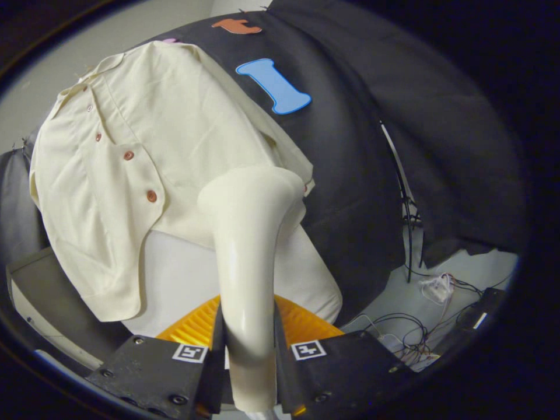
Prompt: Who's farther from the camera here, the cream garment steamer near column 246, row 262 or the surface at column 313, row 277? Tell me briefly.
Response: The surface at column 313, row 277 is more distant.

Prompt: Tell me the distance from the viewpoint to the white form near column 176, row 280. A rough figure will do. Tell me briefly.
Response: 19 centimeters from the camera.

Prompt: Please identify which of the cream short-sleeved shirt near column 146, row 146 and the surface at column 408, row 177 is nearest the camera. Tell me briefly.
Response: Closer: the cream short-sleeved shirt near column 146, row 146

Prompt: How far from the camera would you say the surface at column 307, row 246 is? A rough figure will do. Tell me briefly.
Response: That's 21 centimeters.

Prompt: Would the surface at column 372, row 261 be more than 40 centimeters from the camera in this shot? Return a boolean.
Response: True

